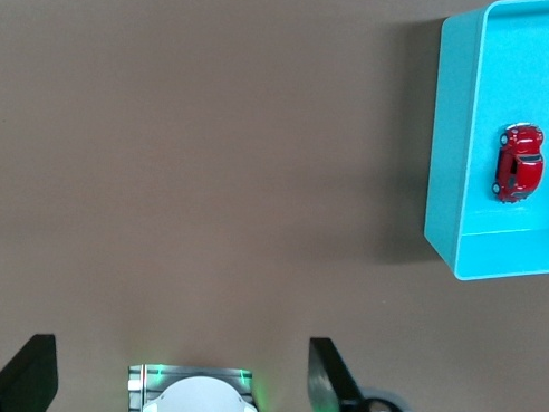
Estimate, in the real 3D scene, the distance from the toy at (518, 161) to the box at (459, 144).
12.3 cm
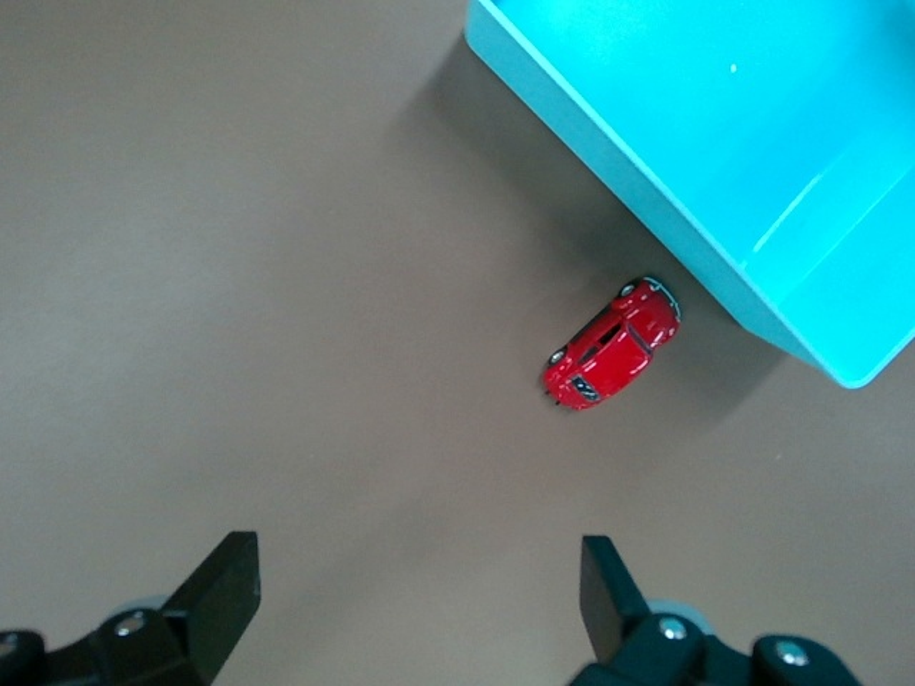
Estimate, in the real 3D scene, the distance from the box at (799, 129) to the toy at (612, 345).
20.5 cm
